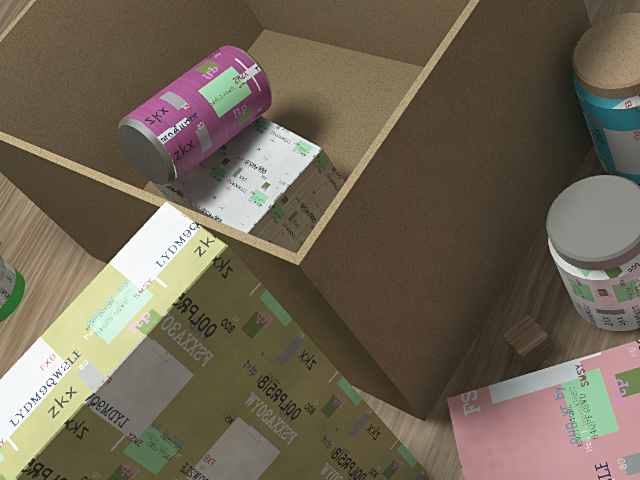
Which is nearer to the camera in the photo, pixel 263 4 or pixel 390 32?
pixel 390 32

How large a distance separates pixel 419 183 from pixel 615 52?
0.179m

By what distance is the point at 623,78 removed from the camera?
0.693 meters

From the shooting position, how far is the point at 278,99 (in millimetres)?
995

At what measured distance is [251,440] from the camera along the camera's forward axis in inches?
22.60

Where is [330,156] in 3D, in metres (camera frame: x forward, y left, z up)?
(0.925, -0.009, 0.075)

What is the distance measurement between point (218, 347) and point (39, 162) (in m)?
0.299

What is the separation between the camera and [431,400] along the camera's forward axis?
743 mm

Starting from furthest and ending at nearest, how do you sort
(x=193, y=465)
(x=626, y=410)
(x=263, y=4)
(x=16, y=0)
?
(x=16, y=0) → (x=263, y=4) → (x=626, y=410) → (x=193, y=465)

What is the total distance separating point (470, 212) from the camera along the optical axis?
27.79 inches

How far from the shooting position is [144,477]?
528 mm

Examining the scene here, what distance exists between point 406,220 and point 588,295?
139mm

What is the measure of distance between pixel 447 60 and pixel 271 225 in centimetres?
26.1

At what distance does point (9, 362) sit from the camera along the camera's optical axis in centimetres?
95.3

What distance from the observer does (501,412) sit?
2.290 feet

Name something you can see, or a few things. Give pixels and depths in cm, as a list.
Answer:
- box [262, 185]: 84.9 cm

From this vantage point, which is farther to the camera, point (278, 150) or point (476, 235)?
point (278, 150)

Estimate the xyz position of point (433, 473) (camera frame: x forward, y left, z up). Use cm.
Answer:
(72.0, -8.0, -16.4)
